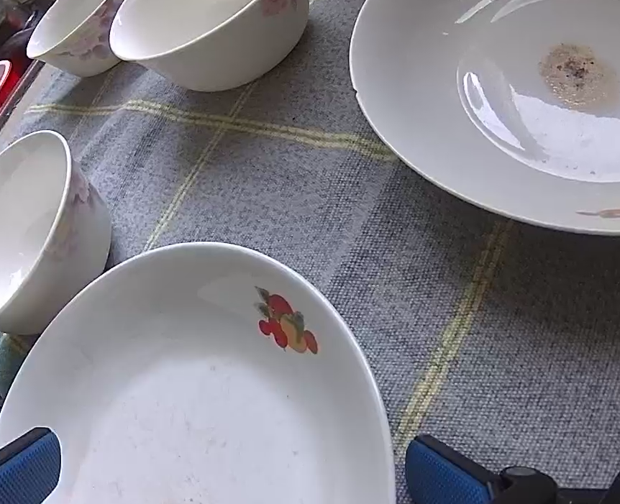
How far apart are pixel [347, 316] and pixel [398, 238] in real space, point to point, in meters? 0.033
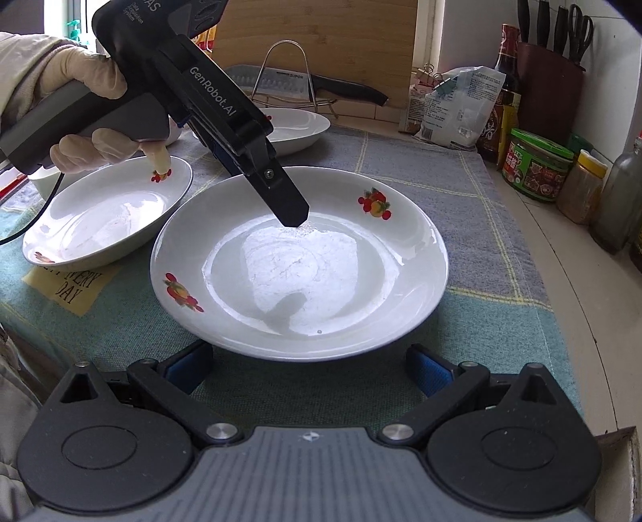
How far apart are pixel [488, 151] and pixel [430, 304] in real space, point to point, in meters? 0.404
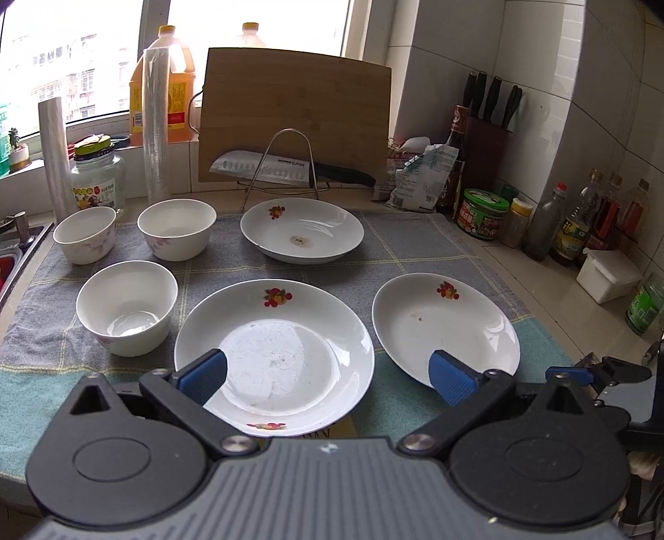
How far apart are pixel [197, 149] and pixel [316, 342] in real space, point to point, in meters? 0.446
